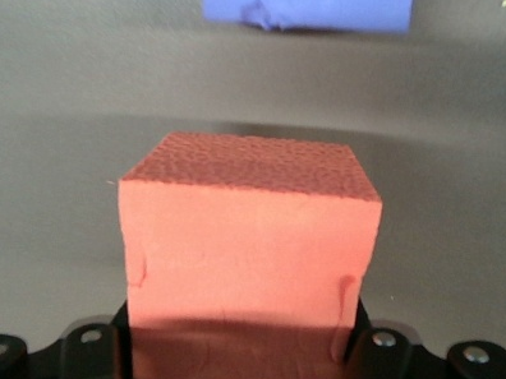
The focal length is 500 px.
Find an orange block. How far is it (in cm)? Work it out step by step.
Location: (248, 231)
Opposite edges: (128, 278), (361, 281)
Size in the image = sqrt((361 - 128)^2 + (281 - 278)^2) = 233 px
Real size: about 5.5 cm
Depth = focal length * real size / size in the image = 500 * 5.5 / 233 = 11.8 cm
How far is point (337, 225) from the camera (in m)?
0.112
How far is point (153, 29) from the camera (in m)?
0.208
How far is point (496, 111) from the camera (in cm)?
20.8
